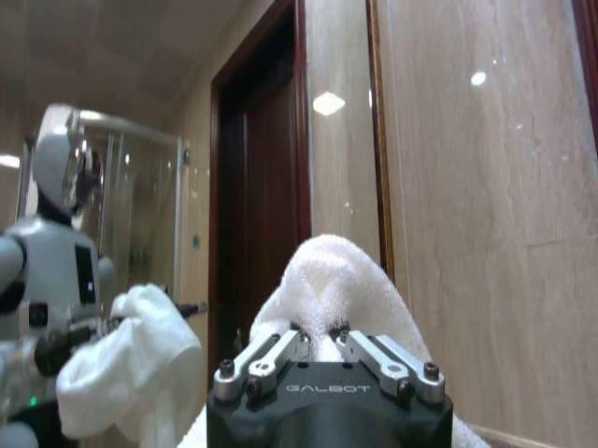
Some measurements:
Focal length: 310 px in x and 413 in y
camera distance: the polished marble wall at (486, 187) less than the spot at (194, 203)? yes
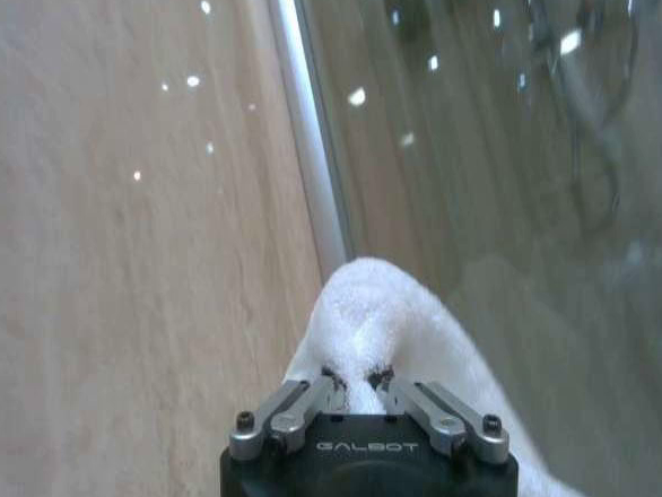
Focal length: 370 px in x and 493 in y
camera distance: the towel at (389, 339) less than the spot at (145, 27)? yes
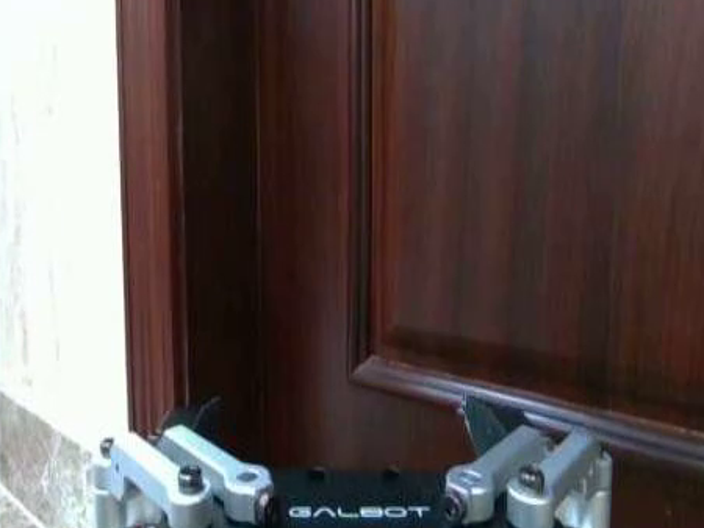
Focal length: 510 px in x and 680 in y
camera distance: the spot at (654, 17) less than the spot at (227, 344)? yes
